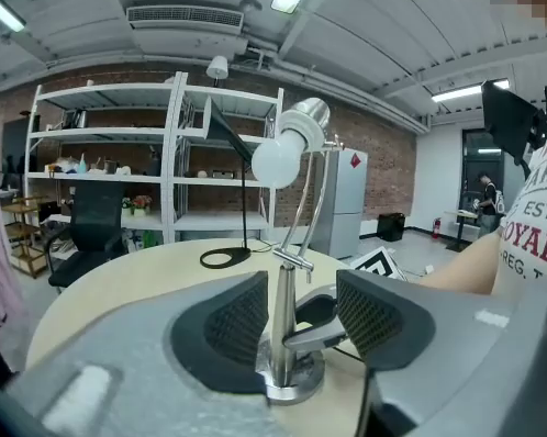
post position in the image	(281, 304)
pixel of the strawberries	no strawberries in this image
measured depth of the spot at (365, 265)	0.2 m
